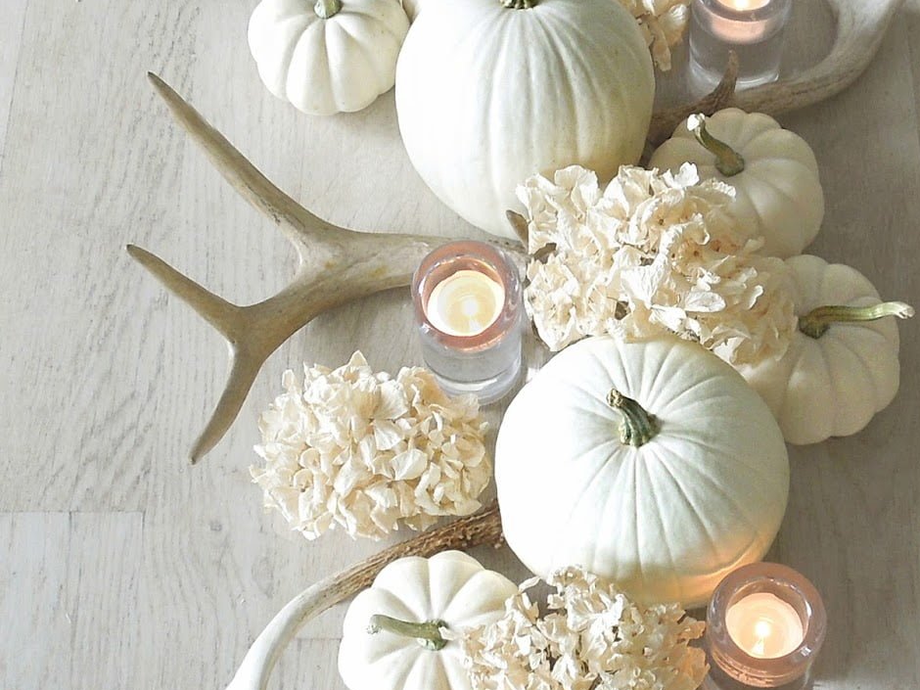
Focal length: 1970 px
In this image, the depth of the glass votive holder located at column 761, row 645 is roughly 101.6 cm.
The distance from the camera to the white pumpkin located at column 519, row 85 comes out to 102.2 cm.
